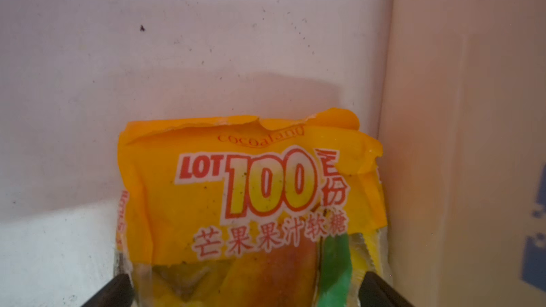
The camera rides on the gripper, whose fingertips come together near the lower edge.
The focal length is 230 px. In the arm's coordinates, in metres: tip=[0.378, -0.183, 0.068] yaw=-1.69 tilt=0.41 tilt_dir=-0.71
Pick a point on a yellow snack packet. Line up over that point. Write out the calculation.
Yellow snack packet: at (252, 205)
Where the gripper would land: (239, 290)
Offset right in the picture ≈ 0.006 m
Offset up in the picture ≈ 0.033 m
Picture right, in the arm's axes = (cos(yaw), sin(yaw)) = (cos(-1.69), sin(-1.69)) = (-0.119, -0.993)
Picture up, in the arm's axes = (-sin(yaw), cos(yaw)) = (0.993, -0.119)
Move = offset right × picture right + offset up × picture up = 0.006 × (-0.119, -0.993) + 0.033 × (0.993, -0.119) = (0.032, -0.010) m
New position = tip + move = (0.378, -0.183) + (0.032, -0.010) = (0.410, -0.193) m
Distance to move = √(0.032² + (-0.010)²) = 0.034 m
Lined up before the move (within 0.02 m)? 0.034 ≥ 0.02, so no
